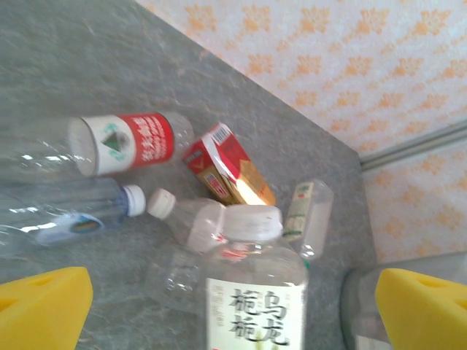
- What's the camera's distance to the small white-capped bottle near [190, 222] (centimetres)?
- 32.6cm
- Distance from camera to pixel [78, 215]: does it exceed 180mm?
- yes
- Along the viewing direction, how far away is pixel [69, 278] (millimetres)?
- 83mm
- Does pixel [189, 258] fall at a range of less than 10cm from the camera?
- no
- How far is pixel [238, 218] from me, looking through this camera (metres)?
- 0.186m
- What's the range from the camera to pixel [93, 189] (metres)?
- 0.280m
